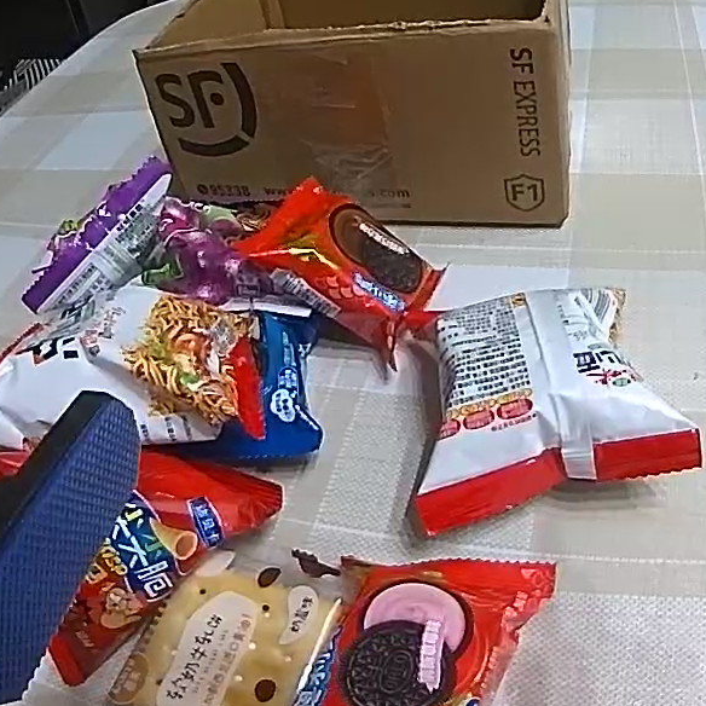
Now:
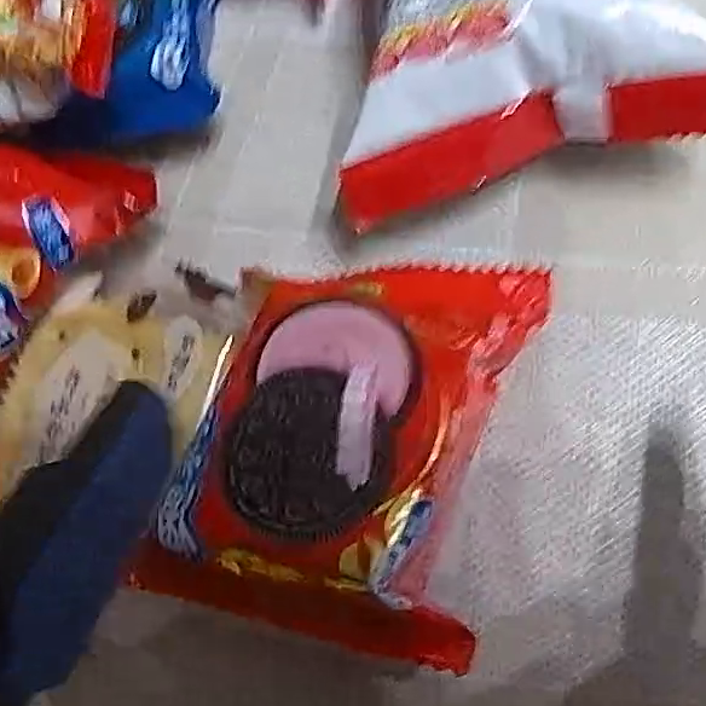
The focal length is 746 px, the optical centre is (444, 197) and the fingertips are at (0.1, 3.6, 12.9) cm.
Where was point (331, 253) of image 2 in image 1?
[403, 548]
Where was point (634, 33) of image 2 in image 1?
[616, 411]
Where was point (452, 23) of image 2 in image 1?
[495, 405]
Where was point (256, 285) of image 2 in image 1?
[356, 568]
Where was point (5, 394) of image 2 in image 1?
[153, 626]
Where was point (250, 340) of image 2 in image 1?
[356, 603]
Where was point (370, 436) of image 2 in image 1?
[440, 661]
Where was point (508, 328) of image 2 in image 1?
[527, 600]
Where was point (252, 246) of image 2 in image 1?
[344, 539]
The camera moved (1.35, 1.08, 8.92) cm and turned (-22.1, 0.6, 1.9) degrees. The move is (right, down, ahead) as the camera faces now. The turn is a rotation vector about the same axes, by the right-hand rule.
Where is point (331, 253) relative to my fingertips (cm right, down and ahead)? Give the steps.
In image 1: (403, 548)
Lens distortion: large, but it has little effect on this depth
With the camera's turn undone = (403, 548) rotated by (22.1, -0.6, -1.9) degrees = (405, 239)
Disparity in x = 405 - 331 = 74 px
Pixels from centre = 405 - 444 = -39 px
Depth = (focal length × move right - pixels from centre × move ahead) / disparity = (746 × 1.35 - (-39) × 8.92) / 74 = (1007.1 - (-347.88)) / 74 = 1354.98 / 74 = 18.3 cm
Right of the camera = (x - centre x) × depth / focal length = (331 - 444) × 18.3 / 746 = -2.8 cm
Down from the camera = (y - centre y) × depth / focal length = (253 - 197) × 18.3 / 746 = 1.4 cm
From the fingertips = (right, down, depth) - fingertips = (-2.8, 1.4, 18.3) - (0.1, 3.6, 12.9) = (-2.9, -2.2, 5.4) cm
Is that point where the fingertips would close? no
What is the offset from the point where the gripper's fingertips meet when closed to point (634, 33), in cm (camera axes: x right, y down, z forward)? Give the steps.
In image 1: (616, 411)
Lens distortion: too large to triangulate
Depth by eye ≈ 15.2 cm
Right of the camera ≈ 4.0 cm
Down from the camera ≈ -3.5 cm
From the fingertips = (right, down, depth) - fingertips = (4.0, -3.5, 15.2) - (0.1, 3.6, 12.9) = (3.9, -7.1, 2.3) cm
Is that point where the fingertips would close? no
